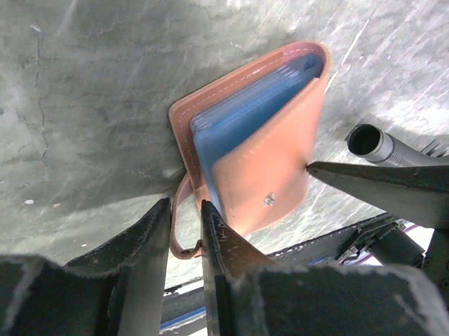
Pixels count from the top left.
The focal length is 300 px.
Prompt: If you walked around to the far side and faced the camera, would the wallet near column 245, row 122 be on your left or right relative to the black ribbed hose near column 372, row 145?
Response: right

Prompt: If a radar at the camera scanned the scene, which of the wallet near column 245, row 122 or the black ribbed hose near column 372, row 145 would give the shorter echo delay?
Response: the wallet

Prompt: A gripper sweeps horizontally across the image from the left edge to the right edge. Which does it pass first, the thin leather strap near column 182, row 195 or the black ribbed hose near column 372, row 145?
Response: the thin leather strap

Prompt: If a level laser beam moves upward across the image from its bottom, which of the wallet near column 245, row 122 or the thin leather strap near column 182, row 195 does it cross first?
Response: the thin leather strap

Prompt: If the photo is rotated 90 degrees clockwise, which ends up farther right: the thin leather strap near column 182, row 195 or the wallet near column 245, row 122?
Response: the wallet

